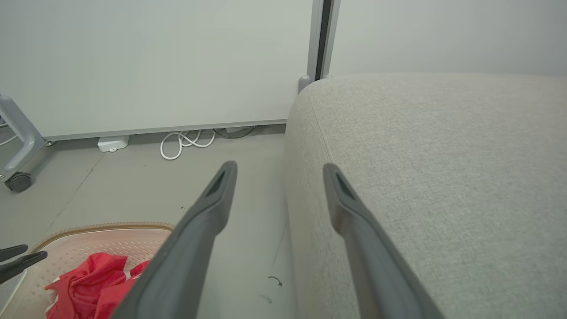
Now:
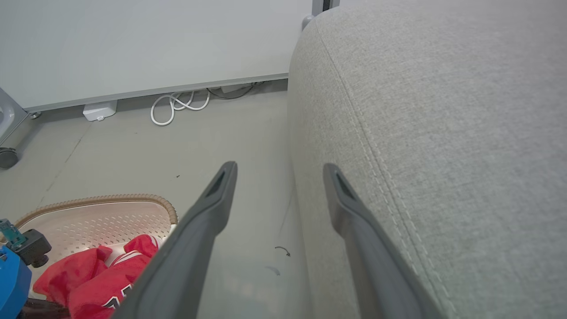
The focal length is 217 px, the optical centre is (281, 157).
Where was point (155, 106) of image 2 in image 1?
[164, 142]
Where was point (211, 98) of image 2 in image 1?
[216, 137]
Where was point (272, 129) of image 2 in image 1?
[269, 167]
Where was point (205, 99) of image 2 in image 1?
[210, 137]
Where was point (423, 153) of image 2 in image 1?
[371, 200]
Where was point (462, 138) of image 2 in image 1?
[396, 190]
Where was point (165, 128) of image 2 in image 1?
[172, 162]
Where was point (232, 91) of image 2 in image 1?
[235, 131]
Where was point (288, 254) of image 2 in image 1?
[279, 284]
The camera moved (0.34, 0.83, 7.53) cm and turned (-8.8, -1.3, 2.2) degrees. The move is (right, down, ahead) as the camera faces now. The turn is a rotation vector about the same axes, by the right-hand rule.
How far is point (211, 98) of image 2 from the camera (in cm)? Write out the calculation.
Match in image 1: (216, 137)
Lens distortion: small
With the camera's turn undone = (216, 137) rotated by (8.8, 1.3, -2.2) degrees = (218, 105)
Disparity in x = 218 - 211 = 7 px, too small to triangulate
Depth by eye ≈ 76.3 cm
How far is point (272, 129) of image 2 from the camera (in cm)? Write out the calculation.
Match in image 1: (269, 167)
Lens distortion: small
With the camera's turn undone = (269, 167) rotated by (8.8, 1.3, -2.2) degrees = (274, 134)
Disparity in y = 134 - 129 = 5 px, too small to triangulate
Depth by eye ≈ 65.4 cm
